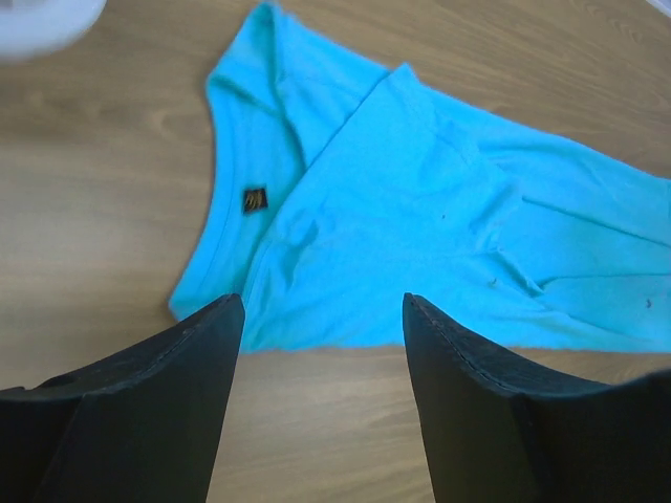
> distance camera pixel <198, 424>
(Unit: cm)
10.5
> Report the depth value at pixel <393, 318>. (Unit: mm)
327
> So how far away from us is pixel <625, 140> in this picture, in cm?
51.8
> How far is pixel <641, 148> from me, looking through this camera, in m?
0.536
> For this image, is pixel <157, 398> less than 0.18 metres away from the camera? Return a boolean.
True
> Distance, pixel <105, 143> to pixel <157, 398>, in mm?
215
